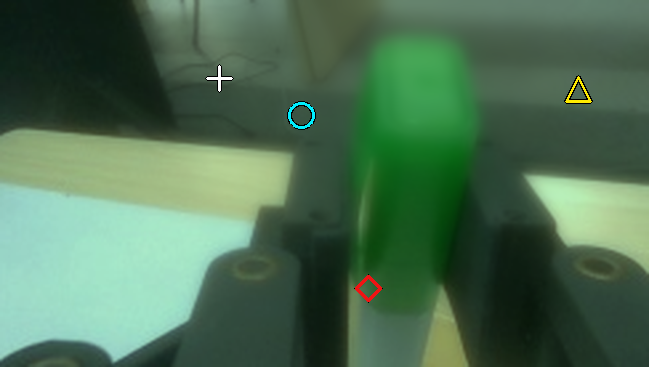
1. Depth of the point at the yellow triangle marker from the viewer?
1.520 m
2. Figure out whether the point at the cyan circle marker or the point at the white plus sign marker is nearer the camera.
the point at the cyan circle marker
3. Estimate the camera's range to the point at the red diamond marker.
0.099 m
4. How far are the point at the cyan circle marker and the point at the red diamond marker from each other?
1.614 m
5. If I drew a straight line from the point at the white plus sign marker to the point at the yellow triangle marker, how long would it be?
1.144 m
